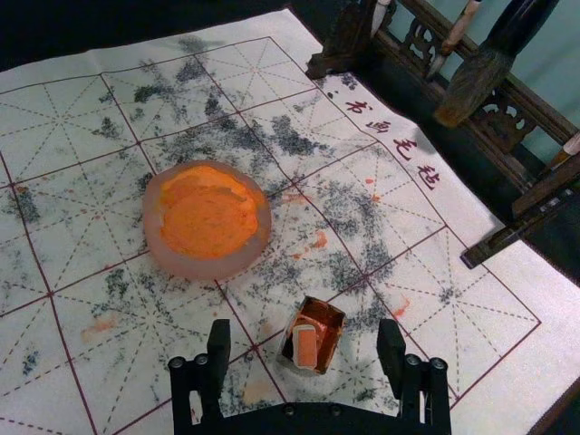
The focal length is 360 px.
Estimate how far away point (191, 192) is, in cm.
27.6
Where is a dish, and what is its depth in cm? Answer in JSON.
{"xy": [204, 267], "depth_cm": 24.7}
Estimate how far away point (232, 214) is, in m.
0.27
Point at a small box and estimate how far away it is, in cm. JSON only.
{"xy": [332, 317], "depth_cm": 21.4}
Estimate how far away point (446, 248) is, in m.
0.30
